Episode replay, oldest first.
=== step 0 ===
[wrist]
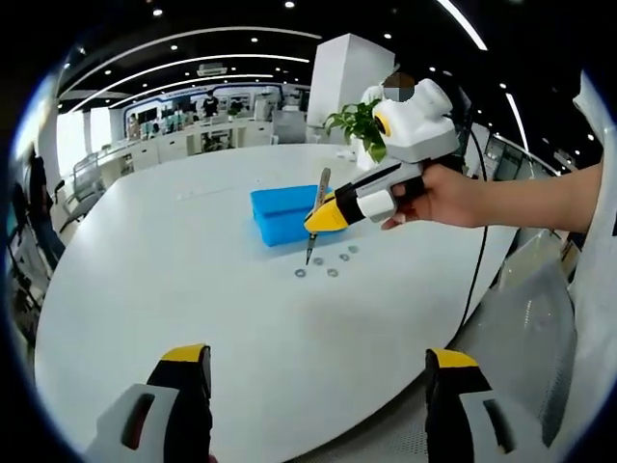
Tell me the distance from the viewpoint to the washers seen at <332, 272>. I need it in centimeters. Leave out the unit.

31.0

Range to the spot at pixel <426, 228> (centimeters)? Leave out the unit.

46.4

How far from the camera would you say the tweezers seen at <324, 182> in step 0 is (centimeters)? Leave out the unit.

21.6

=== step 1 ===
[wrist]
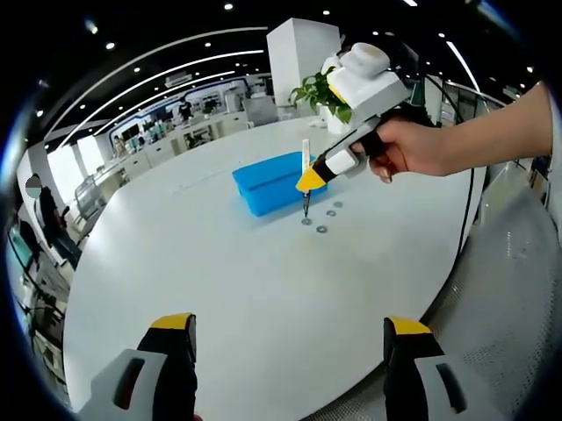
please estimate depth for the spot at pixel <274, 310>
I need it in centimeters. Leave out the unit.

19.7

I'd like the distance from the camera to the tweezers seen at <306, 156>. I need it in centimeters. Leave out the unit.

23.1

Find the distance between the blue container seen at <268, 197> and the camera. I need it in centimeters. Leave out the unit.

31.0

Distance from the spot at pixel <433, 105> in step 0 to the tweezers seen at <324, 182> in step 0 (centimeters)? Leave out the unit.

14.1

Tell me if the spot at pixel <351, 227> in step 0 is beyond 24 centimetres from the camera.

Yep.

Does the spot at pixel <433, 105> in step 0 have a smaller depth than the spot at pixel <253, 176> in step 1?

Yep.

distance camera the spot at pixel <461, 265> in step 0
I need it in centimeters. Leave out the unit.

36.8

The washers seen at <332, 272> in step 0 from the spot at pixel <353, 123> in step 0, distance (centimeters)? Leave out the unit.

63.3

